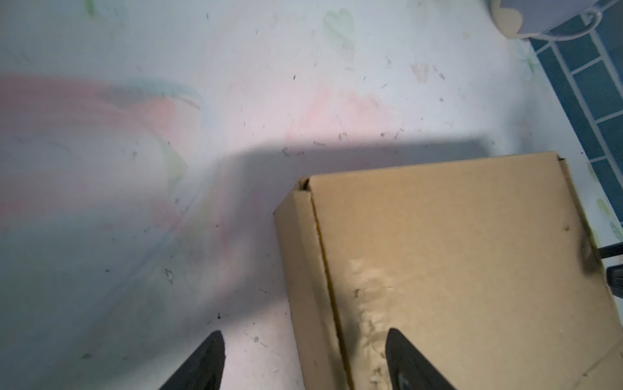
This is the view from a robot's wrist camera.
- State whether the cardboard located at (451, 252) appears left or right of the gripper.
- Right
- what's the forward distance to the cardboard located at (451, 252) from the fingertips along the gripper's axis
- 1.9 inches
